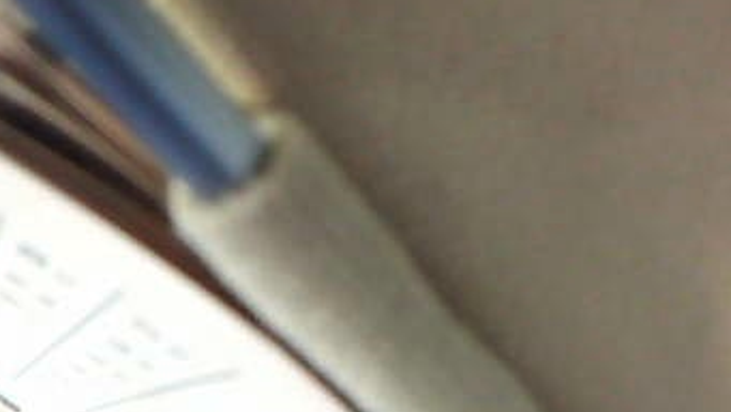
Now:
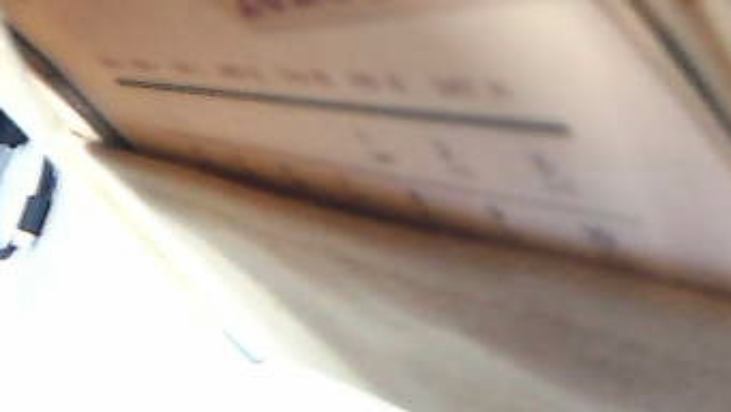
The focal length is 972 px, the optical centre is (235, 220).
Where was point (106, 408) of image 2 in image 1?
out of view
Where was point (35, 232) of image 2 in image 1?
out of view
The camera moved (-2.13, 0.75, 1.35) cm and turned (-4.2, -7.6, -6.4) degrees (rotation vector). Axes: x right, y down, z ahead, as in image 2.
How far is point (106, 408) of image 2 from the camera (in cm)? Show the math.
In image 1: out of view, so can't triangulate
Estimated depth: about 32.2 cm
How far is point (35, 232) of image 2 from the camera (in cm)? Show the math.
In image 1: out of view, so can't triangulate
Estimated depth: about 41.9 cm
